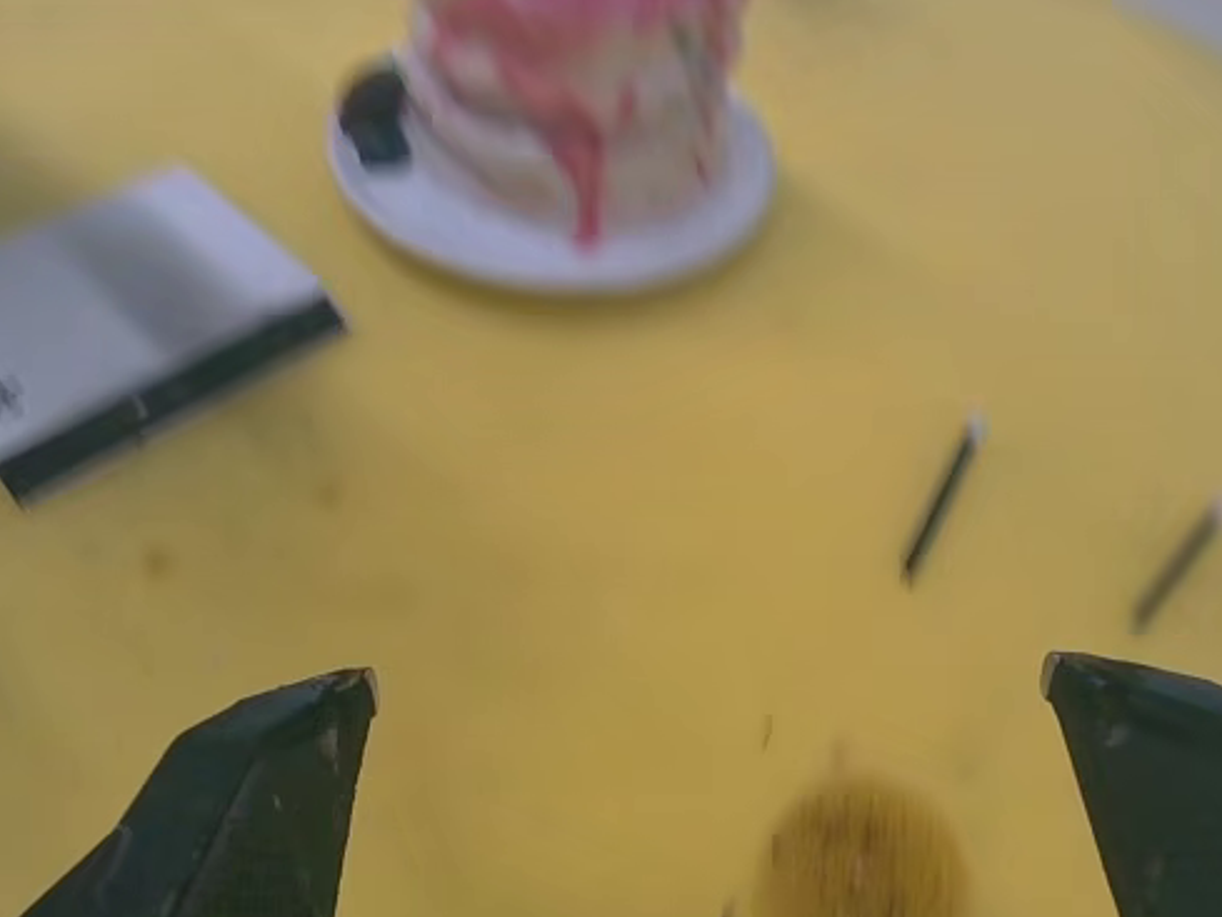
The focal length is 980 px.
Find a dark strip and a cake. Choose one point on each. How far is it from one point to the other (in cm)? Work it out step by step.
Dark strip: at (251, 356), depth ≈ 22.7 cm
Cake: at (573, 106), depth ≈ 22.5 cm
Offset in the image plane ≈ 9.4 cm
Depth offset = 22.7 − 22.5 = 0.2 cm
Straight-line distance = √(offset in the image plane² + depth offset²) = √(9.4² + 0.2²) = 9.4 cm
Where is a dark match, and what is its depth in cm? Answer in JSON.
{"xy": [945, 493], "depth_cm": 23.4}
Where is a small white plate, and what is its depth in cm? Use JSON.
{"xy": [441, 221], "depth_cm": 24.8}
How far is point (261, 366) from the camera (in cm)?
22.6
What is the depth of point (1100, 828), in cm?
9.4
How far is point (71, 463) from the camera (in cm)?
20.5
